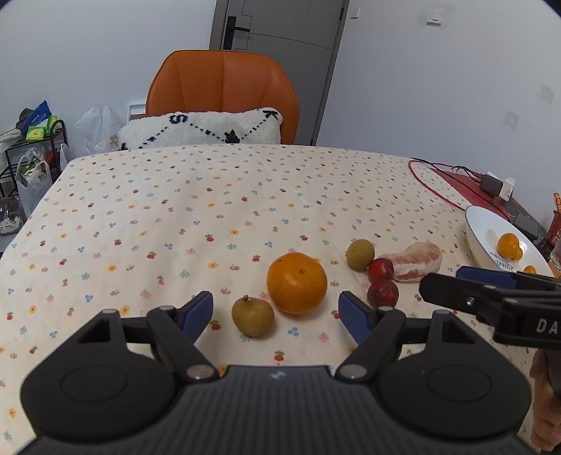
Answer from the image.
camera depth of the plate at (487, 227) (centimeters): 32
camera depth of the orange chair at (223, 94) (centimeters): 73
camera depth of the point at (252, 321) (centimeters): 15
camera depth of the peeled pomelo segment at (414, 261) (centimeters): 22
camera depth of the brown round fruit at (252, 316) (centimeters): 15
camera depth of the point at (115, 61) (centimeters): 110
